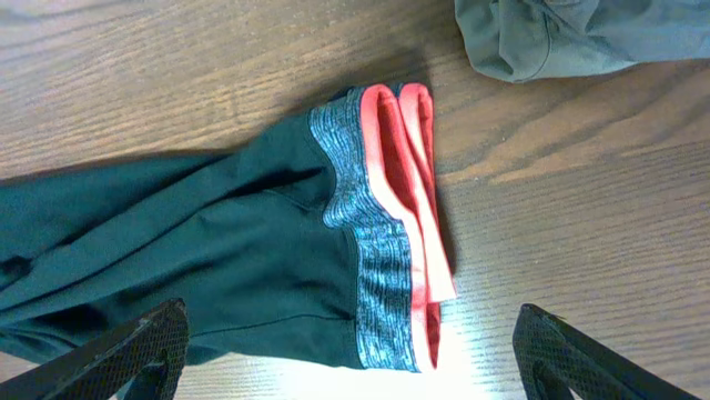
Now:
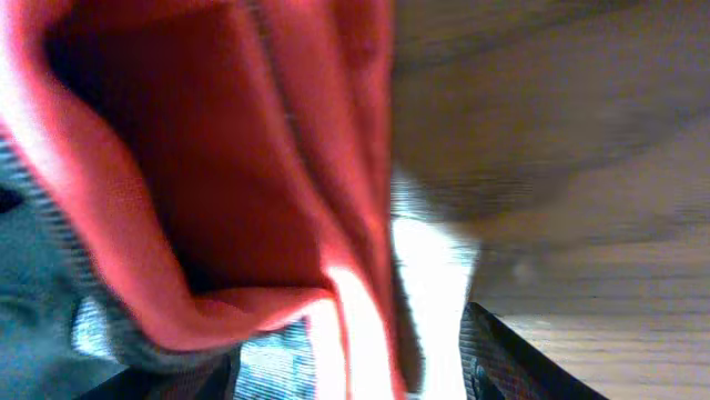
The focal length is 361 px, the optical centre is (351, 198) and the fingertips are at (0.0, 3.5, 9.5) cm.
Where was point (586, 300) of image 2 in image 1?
[506, 197]
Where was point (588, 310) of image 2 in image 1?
[508, 201]
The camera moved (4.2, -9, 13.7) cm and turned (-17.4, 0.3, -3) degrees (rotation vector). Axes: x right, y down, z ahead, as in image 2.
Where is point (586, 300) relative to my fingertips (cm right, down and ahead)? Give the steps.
Match in image 1: (506, 197)
Lens distortion: small
Corrected for the turn = (506, 197) rotated by (17.4, -0.3, 3) degrees = (513, 93)
Parallax in y = 93 - 300 = -207 px
Pixels from centre = 93 - 198 = -105 px
Depth = (focal length * move down - pixels from centre * move ahead) / parallax = (361 * (-9) - (-105) * 13.7) / (-207) = (-3249 - (-1438.5)) / (-207) = -1810.5 / (-207) = 8.7 cm
Right of the camera = (x - centre x) * depth / focal length = (586 - 351) * 8.7 / 361 = 5.7 cm
Down from the camera = (y - centre y) * depth / focal length = (300 - 198) * 8.7 / 361 = 2.5 cm
Offset = (right, down, depth) - fingertips = (5.7, 2.5, 8.7) - (0.0, 3.5, 9.5) = (5.7, -1.0, -0.8) cm
Is that point where the fingertips would close? no
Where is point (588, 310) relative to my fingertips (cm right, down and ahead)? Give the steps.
Match in image 1: (508, 201)
Lens distortion: small
Corrected for the turn = (508, 201) rotated by (17.4, -0.3, 3) degrees = (515, 97)
Parallax in y = 97 - 310 = -213 px
Pixels from centre = 97 - 198 = -101 px
Depth = (focal length * move down - pixels from centre * move ahead) / parallax = (361 * (-9) - (-101) * 13.7) / (-213) = (-3249 - (-1383.7)) / (-213) = -1865.3 / (-213) = 8.8 cm
Right of the camera = (x - centre x) * depth / focal length = (588 - 351) * 8.8 / 361 = 5.8 cm
Down from the camera = (y - centre y) * depth / focal length = (310 - 198) * 8.8 / 361 = 2.7 cm
Offset = (right, down, depth) - fingertips = (5.8, 2.7, 8.8) - (0.0, 3.5, 9.5) = (5.8, -0.8, -0.7) cm
Is that point where the fingertips would close? no
